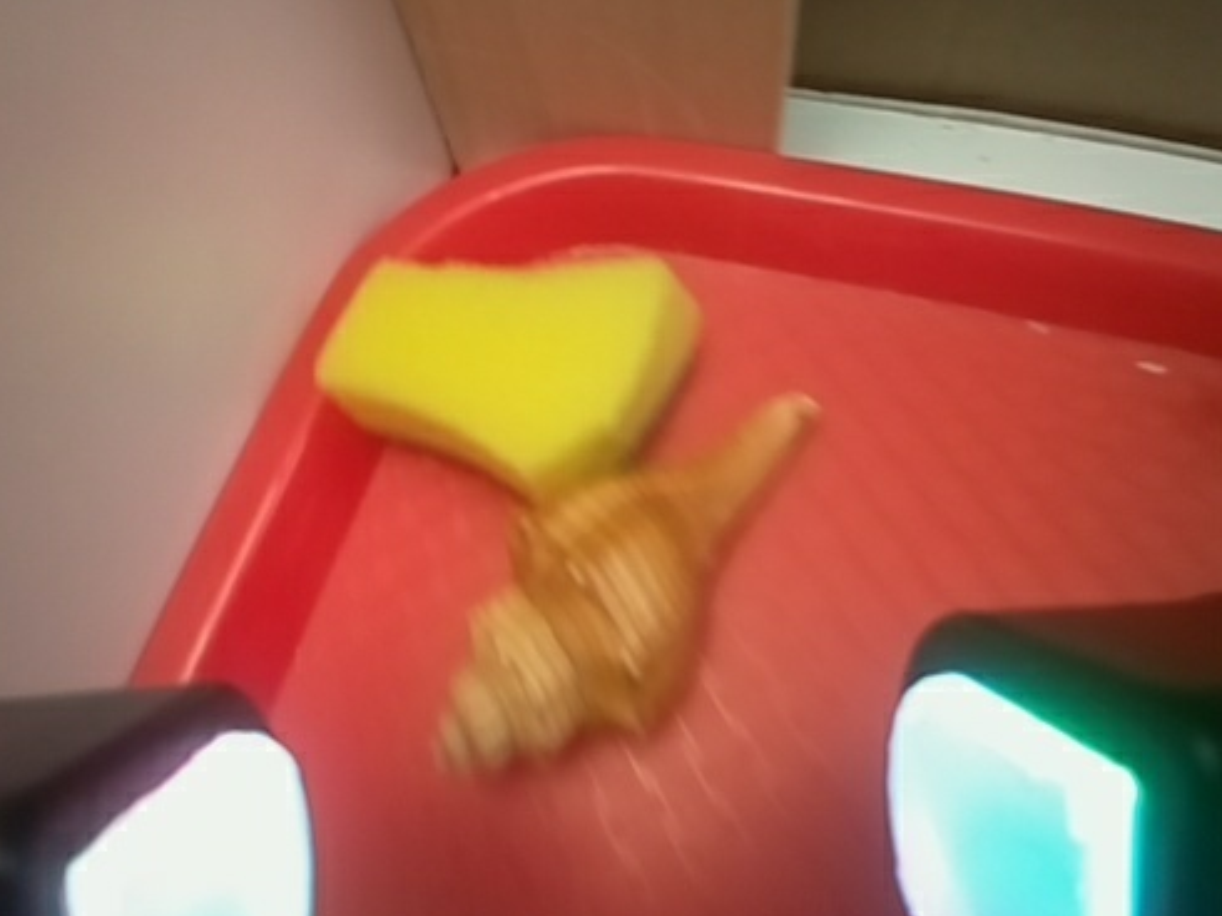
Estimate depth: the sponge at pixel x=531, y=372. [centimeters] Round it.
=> 13
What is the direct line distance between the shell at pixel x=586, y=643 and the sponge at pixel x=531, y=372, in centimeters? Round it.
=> 4
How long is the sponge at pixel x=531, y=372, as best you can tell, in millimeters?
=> 64
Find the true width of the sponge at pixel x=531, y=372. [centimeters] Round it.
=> 4
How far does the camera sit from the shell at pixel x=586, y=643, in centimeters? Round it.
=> 12
